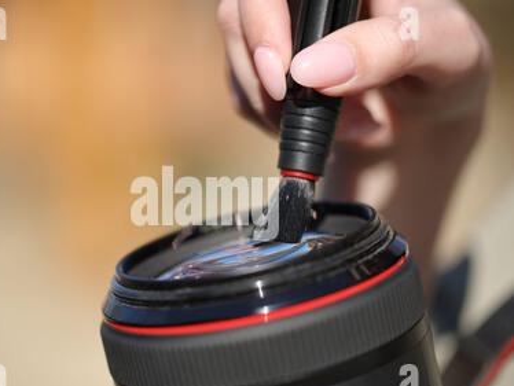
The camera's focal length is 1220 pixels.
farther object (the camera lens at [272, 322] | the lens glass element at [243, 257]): The lens glass element.
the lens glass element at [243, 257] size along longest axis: 5 cm.
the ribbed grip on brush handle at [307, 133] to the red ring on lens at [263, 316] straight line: 6 cm.
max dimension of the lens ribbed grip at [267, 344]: 8 cm.
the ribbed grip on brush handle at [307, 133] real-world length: 2 cm.
